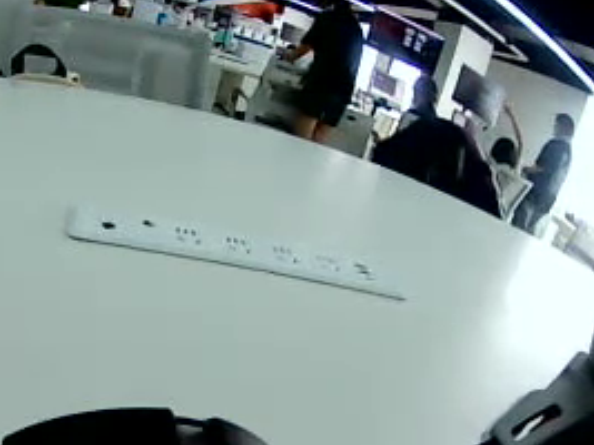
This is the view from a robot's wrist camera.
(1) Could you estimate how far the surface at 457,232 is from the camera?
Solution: 79.9 cm.
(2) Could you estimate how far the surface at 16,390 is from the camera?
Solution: 16.2 cm.
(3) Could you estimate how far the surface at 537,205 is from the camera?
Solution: 388.9 cm.
